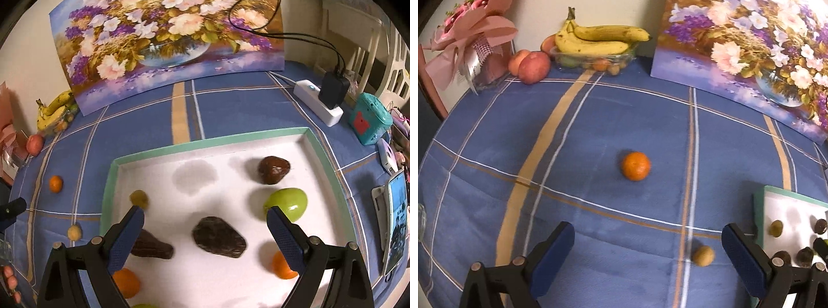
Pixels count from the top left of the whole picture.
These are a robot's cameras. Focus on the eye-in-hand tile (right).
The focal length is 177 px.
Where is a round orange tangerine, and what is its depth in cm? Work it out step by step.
Pixel: (636, 165)
Edge pixels: (620, 164), (650, 169)
Span in the image = sqrt((650 - 620)**2 + (169 - 164)**2) = 30 px
True span ~ 3.8 cm
Distance from the camera = focal length * true span / span in the image = 177 * 3.8 / 30 = 22.4 cm
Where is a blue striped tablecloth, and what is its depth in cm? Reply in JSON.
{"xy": [600, 129], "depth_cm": 25.8}
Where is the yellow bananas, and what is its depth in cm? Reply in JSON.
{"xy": [597, 38], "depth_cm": 28.9}
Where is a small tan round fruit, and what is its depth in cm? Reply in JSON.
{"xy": [703, 255], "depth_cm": 17.8}
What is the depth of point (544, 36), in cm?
30.4
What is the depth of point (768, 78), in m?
0.288
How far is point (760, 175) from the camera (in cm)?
26.2
